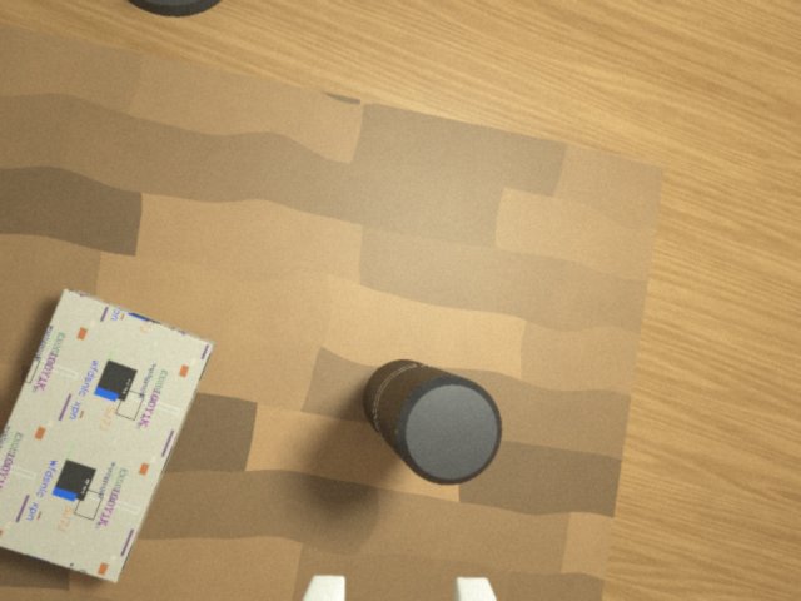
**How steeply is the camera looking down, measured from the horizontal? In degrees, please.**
80

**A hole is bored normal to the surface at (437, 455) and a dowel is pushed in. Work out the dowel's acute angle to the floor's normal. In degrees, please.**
0

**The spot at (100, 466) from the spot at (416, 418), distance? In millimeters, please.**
193

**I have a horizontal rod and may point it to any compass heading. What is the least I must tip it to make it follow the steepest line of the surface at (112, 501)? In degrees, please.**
0

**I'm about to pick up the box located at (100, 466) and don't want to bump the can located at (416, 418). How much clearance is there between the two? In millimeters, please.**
98

